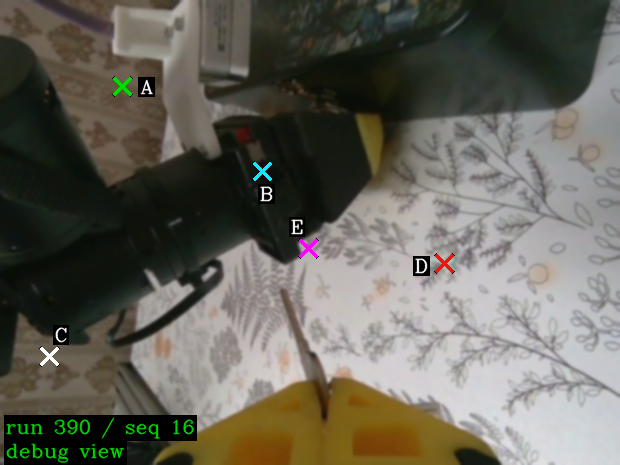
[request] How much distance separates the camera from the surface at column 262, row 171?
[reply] 8 inches
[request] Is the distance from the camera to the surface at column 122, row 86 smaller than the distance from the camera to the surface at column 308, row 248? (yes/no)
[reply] no
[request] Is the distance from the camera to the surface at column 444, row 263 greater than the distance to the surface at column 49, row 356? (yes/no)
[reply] no
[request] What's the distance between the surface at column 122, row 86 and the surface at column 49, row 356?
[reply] 19 inches
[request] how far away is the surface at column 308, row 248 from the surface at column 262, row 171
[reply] 6 inches
